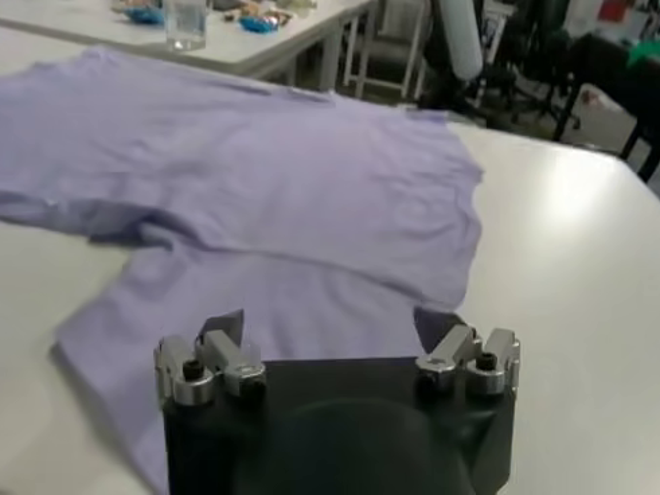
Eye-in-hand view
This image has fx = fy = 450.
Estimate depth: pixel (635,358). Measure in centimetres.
27.6cm
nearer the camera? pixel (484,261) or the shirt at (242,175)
pixel (484,261)
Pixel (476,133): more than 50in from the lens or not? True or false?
false
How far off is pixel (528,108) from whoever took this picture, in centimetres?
353.3cm
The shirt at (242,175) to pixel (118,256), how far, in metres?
0.148m
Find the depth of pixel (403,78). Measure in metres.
3.971m
